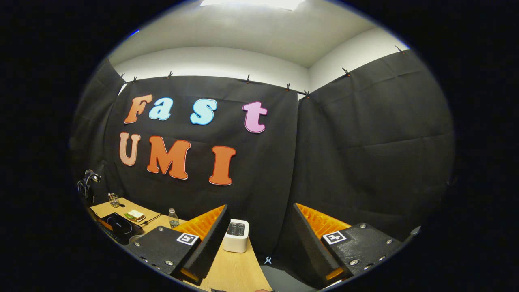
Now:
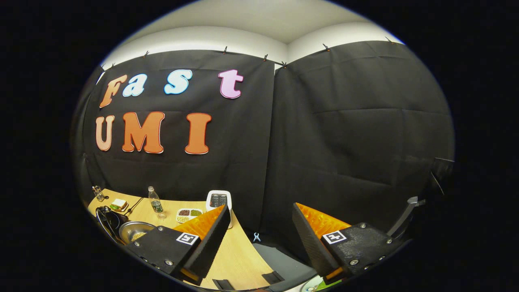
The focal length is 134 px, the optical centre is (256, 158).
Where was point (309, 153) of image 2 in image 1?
[330, 191]
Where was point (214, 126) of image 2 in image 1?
[238, 160]
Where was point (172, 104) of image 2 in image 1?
[198, 135]
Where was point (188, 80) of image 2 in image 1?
[213, 111]
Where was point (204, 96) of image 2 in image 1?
[229, 129]
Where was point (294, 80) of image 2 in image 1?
[317, 112]
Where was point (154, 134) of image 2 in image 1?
[179, 162]
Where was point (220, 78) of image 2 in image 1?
[245, 111]
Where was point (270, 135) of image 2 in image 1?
[294, 169]
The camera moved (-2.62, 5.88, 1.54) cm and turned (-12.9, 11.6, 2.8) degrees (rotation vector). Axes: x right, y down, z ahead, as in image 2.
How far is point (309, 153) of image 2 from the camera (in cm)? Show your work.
Match in image 1: (330, 191)
Lens distortion: too large to triangulate
Estimated depth ~ 69.1 cm
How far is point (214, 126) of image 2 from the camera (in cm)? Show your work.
Match in image 1: (238, 160)
Lens distortion: too large to triangulate
Estimated depth ~ 80.6 cm
